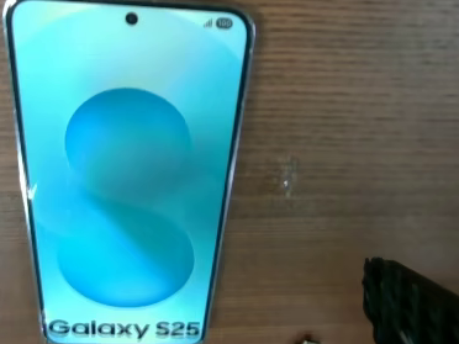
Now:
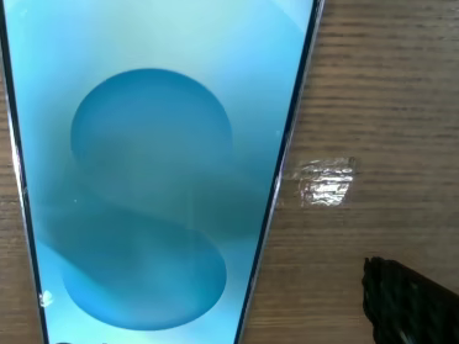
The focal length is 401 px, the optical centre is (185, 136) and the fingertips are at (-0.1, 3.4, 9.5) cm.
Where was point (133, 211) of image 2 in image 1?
[116, 204]
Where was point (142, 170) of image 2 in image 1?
[122, 170]
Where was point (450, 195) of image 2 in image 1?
[378, 188]
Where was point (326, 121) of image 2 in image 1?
[269, 128]
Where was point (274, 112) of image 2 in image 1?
[222, 122]
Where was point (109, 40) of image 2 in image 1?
[93, 67]
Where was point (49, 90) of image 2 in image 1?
[48, 107]
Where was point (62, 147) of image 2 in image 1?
[58, 152]
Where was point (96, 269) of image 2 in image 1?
[86, 254]
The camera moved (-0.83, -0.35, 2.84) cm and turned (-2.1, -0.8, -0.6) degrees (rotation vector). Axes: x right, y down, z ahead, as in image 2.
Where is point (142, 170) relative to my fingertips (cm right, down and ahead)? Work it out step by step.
Same point in image 1: (122, 170)
Lens distortion: small, but the shift is too small to rely on once the turn is undone
Depth by eye ≈ 10.8 cm
Right of the camera = (x - centre x) · depth / focal length = (142 - 185) · 10.8 / 401 = -1.2 cm
Down from the camera = (y - centre y) · depth / focal length = (170 - 136) · 10.8 / 401 = 0.9 cm
Offset = (right, down, depth) - fingertips = (-1.2, 0.9, 10.8) - (-0.1, 3.4, 9.5) = (-1.1, -2.5, 1.3) cm
Would the fingertips close on that exact spot? no
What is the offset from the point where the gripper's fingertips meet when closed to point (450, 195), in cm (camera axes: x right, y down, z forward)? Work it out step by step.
Same point in image 1: (378, 188)
Lens distortion: small
Without the rotation = (378, 188) rotated by (2.1, 0.8, 0.6) degrees = (384, 175)
Parallax in x = 384 - 450 = -66 px
Pixels from centre = 384 - 185 = 199 px
Depth = (focal length · move right - pixels from centre · move ahead) / parallax = (401 · (-0.83) - 199 · 2.84) / (-66) = (-332.83 - 565.16) / (-66) = -897.99 / (-66) = 13.6 cm
Right of the camera = (x - centre x) · depth / focal length = (450 - 185) · 13.6 / 401 = 9.0 cm
Down from the camera = (y - centre y) · depth / focal length = (195 - 136) · 13.6 / 401 = 2.0 cm
Offset = (right, down, depth) - fingertips = (9.0, 2.0, 13.6) - (-0.1, 3.4, 9.5) = (9.1, -1.4, 4.1) cm
Would the fingertips close on that exact spot? no
